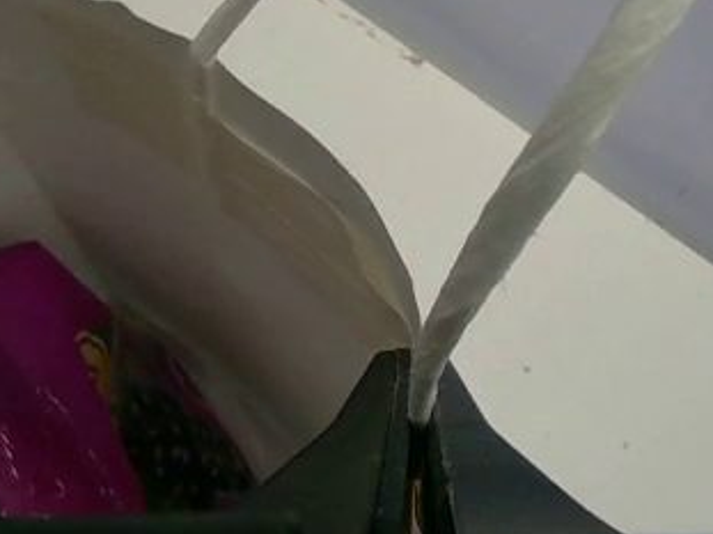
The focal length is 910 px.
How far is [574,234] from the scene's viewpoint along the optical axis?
2.010 feet

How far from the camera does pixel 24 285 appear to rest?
0.856 feet

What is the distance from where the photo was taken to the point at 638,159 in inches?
26.24

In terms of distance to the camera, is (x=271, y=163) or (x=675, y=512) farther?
(x=675, y=512)

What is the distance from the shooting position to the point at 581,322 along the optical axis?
574 millimetres

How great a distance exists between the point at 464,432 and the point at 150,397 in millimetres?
185

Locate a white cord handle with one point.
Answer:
[633, 26]

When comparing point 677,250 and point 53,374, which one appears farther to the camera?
point 677,250

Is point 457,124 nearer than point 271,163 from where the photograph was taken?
No

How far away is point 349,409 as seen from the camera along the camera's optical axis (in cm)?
11.5

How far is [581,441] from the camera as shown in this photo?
52.4 centimetres

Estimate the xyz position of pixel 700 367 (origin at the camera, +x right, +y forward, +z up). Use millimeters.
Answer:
(233, 597, -68)

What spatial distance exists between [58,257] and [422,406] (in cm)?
18.4

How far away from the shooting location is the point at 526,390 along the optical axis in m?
0.527

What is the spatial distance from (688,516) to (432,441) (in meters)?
0.482

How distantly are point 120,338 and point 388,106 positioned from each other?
1.200 feet

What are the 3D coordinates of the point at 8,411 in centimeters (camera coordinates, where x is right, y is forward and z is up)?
(-9.2, 24.8, -3.8)

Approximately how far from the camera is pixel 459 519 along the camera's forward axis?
78mm
